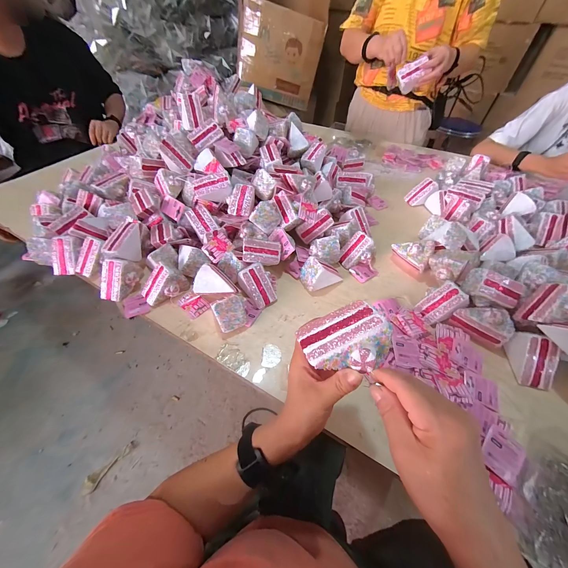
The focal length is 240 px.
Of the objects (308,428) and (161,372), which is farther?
(161,372)

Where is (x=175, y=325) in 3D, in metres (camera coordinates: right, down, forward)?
(-0.220, 0.084, 0.490)

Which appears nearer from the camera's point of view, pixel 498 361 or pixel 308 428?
pixel 308 428

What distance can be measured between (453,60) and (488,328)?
0.807 meters

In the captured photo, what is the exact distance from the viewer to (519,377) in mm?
419

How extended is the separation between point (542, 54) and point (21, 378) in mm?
3031

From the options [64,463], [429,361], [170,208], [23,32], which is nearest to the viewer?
[429,361]

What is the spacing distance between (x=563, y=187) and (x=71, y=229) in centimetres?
142.1

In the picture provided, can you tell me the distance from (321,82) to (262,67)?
0.552m

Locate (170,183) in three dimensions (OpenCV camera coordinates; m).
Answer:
(-0.280, -0.249, 0.598)

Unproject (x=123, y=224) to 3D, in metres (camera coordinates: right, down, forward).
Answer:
(-0.371, -0.138, 0.561)

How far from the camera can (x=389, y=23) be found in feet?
2.645

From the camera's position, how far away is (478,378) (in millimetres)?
410

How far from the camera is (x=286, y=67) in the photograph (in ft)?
5.799

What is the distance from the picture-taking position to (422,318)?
0.486m

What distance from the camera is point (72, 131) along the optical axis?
2.975ft

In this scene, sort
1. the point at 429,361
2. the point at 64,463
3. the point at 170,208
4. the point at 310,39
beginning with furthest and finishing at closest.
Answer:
the point at 310,39, the point at 64,463, the point at 170,208, the point at 429,361

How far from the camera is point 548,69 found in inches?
53.80

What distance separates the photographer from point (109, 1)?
1.534m

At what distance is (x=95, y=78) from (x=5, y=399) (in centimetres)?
133.7

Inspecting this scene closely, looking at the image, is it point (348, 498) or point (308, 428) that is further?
point (348, 498)

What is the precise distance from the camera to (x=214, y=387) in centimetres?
105.6

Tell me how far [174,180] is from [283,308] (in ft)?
1.367
